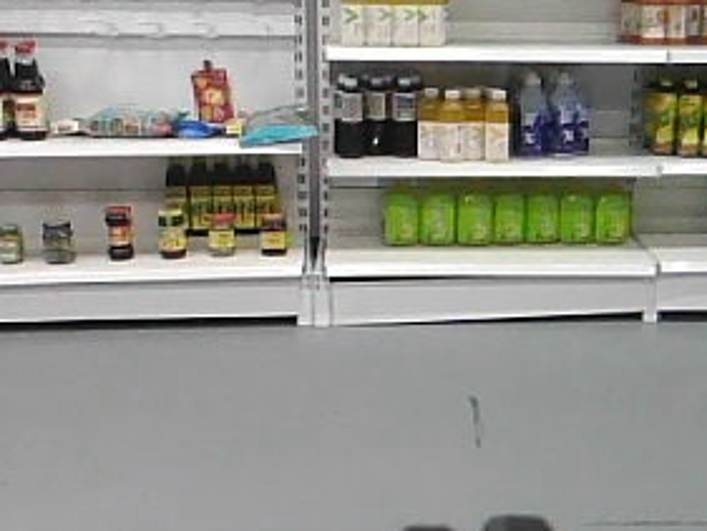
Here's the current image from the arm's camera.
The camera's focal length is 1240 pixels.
Which is closest to the camera between the spot at pixel <210, 474> and the spot at pixel <245, 11>?
Going with the spot at pixel <210, 474>.
If I'm looking through this camera, how far away is the spot at pixel <262, 353>? Roughly is fine.
It's about 3.0 metres away.
Looking at this photo, what's the depth of the spot at pixel <74, 268>? Roughly is fine.
I'd say 3.2 metres.
Estimate the real-world distance between the spot at pixel <348, 247> and the spot at pixel <262, 353>. Roughly is fine.
I'd say 0.5 metres.
If you measured straight from the spot at pixel <210, 474> to the spot at pixel <74, 268> with a ruler, what would you get? Roughly is fine.
My estimate is 1.0 metres.
how far away is the spot at pixel <564, 129> from the camera in this shot
Roughly is fine.
Close to 3.2 metres.
Give me the range from the camera to the spot at pixel <376, 313>. Roughly is fine.
Roughly 3.2 metres.
